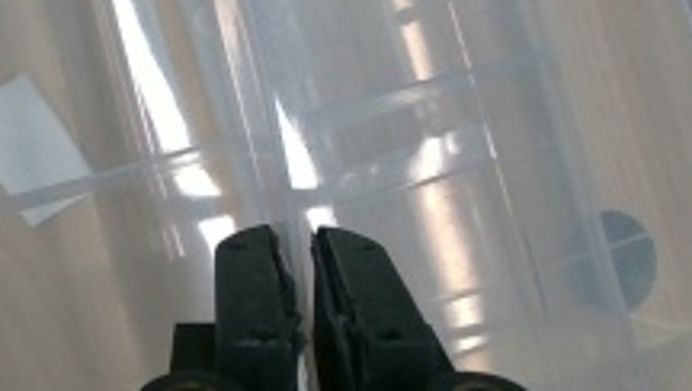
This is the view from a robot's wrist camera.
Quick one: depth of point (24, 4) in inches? Around 10.6 in.
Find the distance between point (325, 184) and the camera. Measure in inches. Around 11.8 in.
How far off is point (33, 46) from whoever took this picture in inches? Around 10.6 in.
